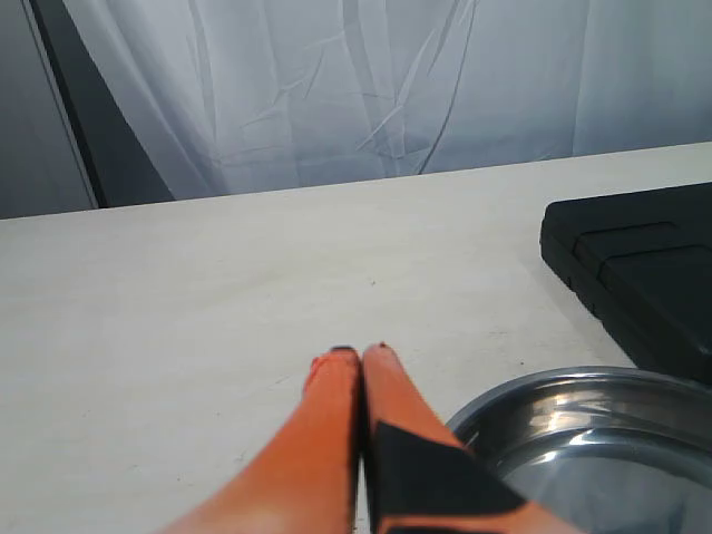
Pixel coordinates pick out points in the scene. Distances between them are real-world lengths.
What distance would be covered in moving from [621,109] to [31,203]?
928 millimetres

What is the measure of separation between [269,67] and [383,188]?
212 mm

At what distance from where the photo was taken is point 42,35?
82.2 centimetres

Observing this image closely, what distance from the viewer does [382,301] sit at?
0.469 m

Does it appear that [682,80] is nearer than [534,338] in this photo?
No

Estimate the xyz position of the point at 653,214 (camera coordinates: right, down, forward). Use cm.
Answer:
(24.7, -4.4, 46.1)

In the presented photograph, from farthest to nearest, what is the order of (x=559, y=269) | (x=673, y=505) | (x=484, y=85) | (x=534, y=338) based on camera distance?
(x=484, y=85) → (x=559, y=269) → (x=534, y=338) → (x=673, y=505)

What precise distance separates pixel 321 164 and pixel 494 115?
0.243 meters

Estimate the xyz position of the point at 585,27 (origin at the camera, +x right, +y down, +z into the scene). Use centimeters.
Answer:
(28.4, -29.7, 67.5)

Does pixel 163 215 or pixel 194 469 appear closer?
pixel 194 469

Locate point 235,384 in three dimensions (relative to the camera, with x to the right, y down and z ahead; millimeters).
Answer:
(-86, 84, 398)

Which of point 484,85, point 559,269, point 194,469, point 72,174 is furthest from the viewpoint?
point 72,174

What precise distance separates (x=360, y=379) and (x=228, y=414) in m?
0.297

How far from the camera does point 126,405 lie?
1.271 ft

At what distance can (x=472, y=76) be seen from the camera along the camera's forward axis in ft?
2.317

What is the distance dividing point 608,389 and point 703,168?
0.469 meters

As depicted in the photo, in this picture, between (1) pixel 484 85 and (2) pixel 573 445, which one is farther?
(1) pixel 484 85

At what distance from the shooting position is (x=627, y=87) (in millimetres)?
725

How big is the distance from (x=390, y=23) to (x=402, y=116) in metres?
0.118

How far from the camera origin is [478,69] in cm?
70.1

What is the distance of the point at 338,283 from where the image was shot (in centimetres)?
49.9

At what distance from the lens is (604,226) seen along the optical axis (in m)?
0.446

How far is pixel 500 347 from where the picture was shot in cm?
41.2
